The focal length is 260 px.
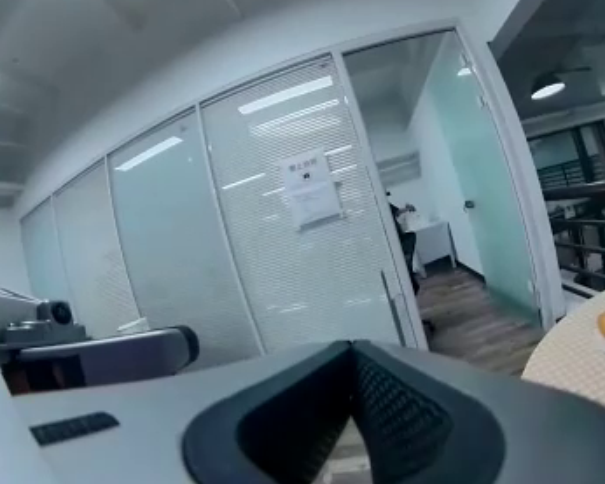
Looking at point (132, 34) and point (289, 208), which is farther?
point (132, 34)

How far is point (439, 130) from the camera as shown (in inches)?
94.94

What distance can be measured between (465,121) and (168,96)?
254.2cm

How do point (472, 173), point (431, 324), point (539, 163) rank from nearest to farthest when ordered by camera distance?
point (472, 173) < point (431, 324) < point (539, 163)

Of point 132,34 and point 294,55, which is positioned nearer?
point 294,55

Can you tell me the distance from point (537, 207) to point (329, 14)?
6.876 ft

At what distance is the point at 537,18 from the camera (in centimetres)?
215.0

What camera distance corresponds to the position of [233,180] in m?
1.896

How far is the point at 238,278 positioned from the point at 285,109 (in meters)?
1.270

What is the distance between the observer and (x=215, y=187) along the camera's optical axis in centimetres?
193.4

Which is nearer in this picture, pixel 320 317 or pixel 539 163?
pixel 320 317

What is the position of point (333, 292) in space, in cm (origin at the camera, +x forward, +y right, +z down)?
(178.6, 20.4, 34.9)

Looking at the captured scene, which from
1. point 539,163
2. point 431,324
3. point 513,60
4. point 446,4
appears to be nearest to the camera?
point 446,4

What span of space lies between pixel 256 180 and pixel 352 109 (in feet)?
2.759

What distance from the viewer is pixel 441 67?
1.831m

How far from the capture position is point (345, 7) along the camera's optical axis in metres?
1.548

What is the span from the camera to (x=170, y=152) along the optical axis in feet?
6.624

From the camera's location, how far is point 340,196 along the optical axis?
5.634ft

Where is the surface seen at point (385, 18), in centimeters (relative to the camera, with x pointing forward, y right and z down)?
(148.4, 55.7, -165.3)

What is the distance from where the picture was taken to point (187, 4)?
187.5 cm

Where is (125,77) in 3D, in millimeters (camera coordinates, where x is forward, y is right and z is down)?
(2120, -1801, -1537)

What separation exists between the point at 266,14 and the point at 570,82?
492.8 cm

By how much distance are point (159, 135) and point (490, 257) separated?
3.154 metres
